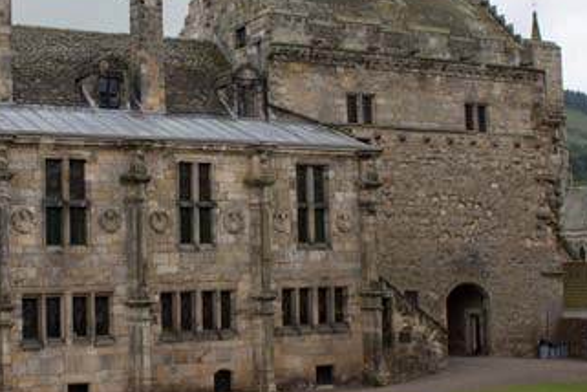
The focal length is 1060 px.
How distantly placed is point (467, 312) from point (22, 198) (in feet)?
66.2

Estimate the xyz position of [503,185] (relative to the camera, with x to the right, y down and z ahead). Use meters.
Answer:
(7.68, -0.35, 40.20)

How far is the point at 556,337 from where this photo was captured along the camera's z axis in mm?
41285

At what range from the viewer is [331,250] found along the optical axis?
1234 inches

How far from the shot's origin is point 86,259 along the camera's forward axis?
2680 cm

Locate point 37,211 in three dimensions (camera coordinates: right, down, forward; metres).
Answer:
(-6.42, 0.39, 26.17)

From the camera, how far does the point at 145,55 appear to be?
31448 millimetres

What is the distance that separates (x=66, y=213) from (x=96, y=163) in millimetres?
1530

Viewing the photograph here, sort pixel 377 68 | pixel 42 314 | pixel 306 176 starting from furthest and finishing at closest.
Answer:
1. pixel 377 68
2. pixel 306 176
3. pixel 42 314

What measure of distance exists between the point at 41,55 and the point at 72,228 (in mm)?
7204

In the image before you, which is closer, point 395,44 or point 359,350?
point 359,350

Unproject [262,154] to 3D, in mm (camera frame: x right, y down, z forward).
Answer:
(-890, -1145, 29782)

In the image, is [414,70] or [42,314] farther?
[414,70]

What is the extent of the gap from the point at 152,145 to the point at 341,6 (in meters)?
13.6

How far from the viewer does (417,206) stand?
38.3 meters

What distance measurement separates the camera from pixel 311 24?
35.2m

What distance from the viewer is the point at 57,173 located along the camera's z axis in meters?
26.7

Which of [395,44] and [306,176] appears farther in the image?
[395,44]

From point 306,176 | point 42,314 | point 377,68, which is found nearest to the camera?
point 42,314

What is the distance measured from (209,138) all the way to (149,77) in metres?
3.40

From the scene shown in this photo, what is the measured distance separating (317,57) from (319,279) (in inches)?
322

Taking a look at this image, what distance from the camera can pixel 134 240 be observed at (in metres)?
27.3

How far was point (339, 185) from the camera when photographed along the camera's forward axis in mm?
31693
